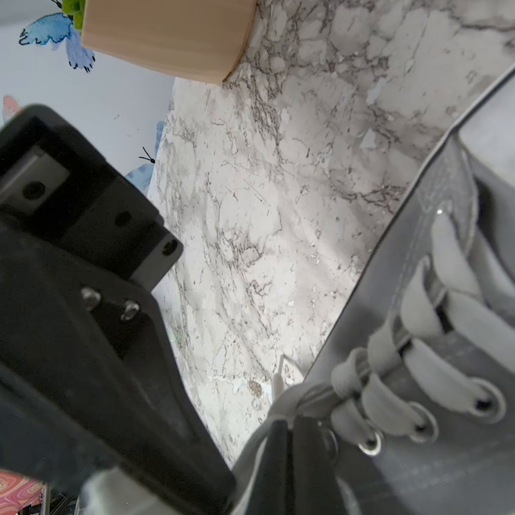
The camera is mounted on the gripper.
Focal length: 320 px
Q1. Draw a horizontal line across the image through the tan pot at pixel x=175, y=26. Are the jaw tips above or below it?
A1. below

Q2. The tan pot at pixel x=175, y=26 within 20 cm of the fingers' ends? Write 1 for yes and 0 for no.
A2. 0

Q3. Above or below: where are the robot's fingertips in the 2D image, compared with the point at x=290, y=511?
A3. above

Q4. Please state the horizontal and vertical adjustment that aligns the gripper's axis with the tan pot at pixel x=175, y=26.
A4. 9.2 cm to the left, 13.2 cm up

